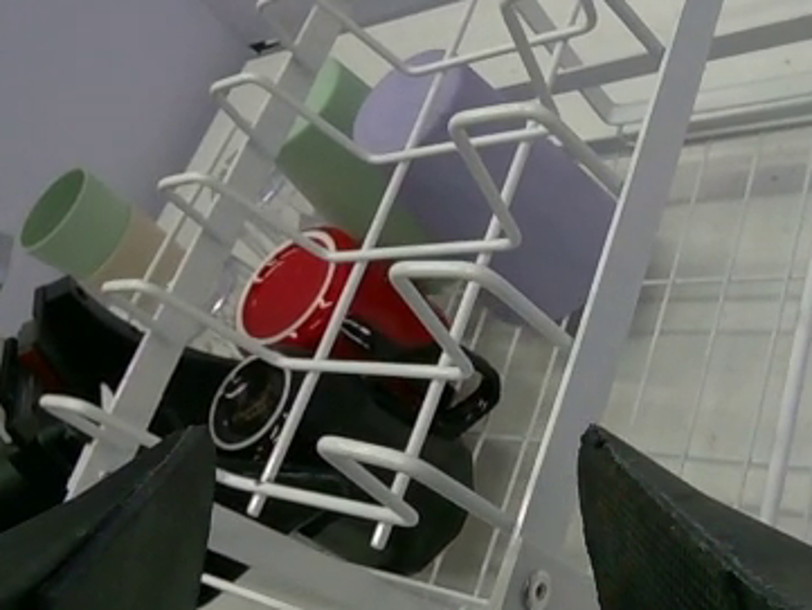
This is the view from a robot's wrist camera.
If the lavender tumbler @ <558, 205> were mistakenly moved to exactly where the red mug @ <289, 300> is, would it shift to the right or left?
left
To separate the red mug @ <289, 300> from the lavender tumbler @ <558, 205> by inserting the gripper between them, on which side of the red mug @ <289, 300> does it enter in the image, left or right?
right
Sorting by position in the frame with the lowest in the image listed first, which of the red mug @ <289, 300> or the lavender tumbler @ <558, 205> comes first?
the red mug
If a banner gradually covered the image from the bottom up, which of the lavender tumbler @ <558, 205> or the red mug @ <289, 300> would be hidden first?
the red mug
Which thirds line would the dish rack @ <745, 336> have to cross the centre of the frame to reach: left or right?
left
